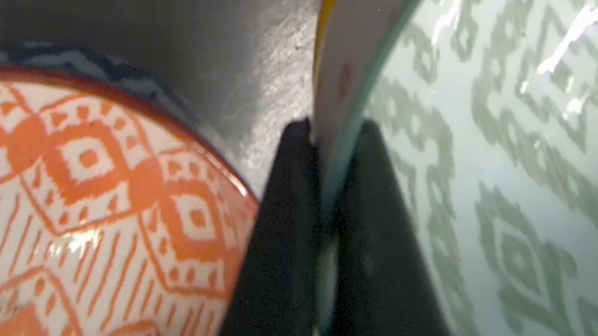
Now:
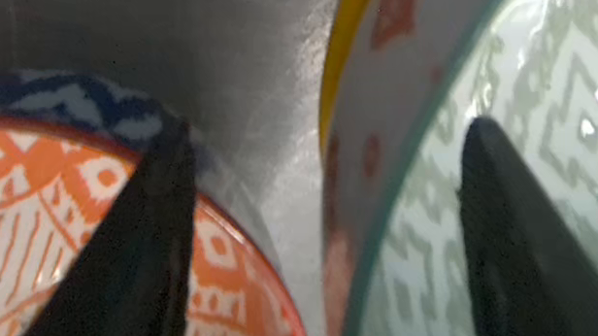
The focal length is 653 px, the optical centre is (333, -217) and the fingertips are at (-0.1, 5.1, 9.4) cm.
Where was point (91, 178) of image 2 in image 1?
[73, 159]
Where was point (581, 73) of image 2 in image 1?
[554, 22]
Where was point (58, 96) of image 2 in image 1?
[63, 58]
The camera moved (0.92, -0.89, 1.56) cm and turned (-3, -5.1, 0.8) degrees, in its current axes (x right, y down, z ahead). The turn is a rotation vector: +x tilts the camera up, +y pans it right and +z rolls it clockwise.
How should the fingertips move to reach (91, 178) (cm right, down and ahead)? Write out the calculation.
Match in image 1: (73, 159)
Lens distortion: small
Without the rotation = (73, 159) rotated by (3, 5.1, -0.8) degrees = (149, 107)
Shift in y = 107 - 178 = -71 px
Pixels from centre = 107 - (-217) = 324 px
Depth = (focal length * move down - pixels from centre * move ahead) / shift = (653 * (-0.89) - 324 * 1.56) / (-71) = (-581.17 - 505.44) / (-71) = -1086.61 / (-71) = 15.3 cm
Right of the camera: about -5.7 cm
Down from the camera: about 8.6 cm
From the fingertips = (right, down, depth) - fingertips = (-5.7, 8.6, 15.3) - (-0.1, 5.1, 9.4) = (-5.6, 3.5, 5.9) cm
Would the fingertips close on that exact spot? no
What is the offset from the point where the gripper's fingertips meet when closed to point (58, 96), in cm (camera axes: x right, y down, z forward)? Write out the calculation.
Match in image 1: (63, 58)
Lens distortion: small
Without the rotation = (63, 58) rotated by (3, 5.1, -0.8) degrees = (137, 14)
Shift in y = 14 - 96 = -82 px
Pixels from centre = 14 - (-217) = 231 px
Depth = (focal length * move down - pixels from centre * move ahead) / shift = (653 * (-0.89) - 231 * 1.56) / (-82) = (-581.17 - 360.36) / (-82) = -941.53 / (-82) = 11.5 cm
Right of the camera: about -4.8 cm
Down from the camera: about 5.2 cm
From the fingertips = (right, down, depth) - fingertips = (-4.8, 5.2, 11.5) - (-0.1, 5.1, 9.4) = (-4.7, 0.1, 2.1) cm
Would the fingertips close on that exact spot? no
